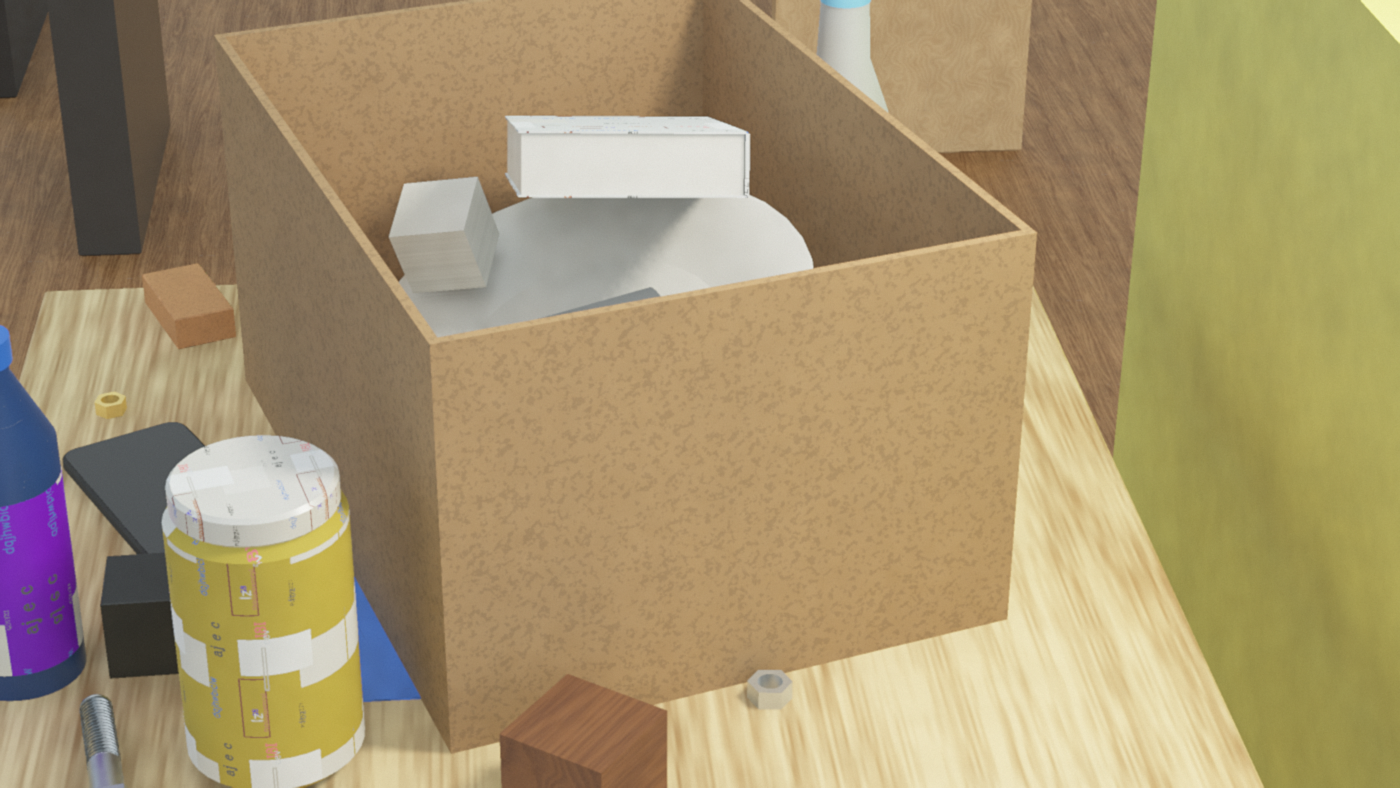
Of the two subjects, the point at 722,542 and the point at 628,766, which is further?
the point at 722,542

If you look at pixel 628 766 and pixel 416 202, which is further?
pixel 416 202

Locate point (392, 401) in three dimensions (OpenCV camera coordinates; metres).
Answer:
(-0.143, 0.004, 1.196)

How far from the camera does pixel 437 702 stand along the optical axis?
1.22 meters

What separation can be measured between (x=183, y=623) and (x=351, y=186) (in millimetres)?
417

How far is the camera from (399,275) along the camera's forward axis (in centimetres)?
154.3

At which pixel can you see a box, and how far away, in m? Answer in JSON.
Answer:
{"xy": [189, 306], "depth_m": 1.579}

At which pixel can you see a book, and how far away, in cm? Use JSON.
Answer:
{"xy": [627, 157], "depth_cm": 129.8}

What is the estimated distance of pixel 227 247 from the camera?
137.94 inches

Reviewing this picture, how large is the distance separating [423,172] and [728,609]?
1.320 ft

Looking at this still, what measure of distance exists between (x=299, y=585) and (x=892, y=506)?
0.30 meters

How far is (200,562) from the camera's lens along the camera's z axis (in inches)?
44.35

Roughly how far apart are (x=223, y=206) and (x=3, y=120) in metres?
0.49

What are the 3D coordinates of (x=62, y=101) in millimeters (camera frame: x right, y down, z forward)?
(-836, -384, 3364)

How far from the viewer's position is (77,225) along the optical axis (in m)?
3.45

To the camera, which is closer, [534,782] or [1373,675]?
[534,782]

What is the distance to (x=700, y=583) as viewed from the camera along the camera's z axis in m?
1.23

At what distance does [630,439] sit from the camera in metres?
1.18

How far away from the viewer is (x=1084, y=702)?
49.49 inches
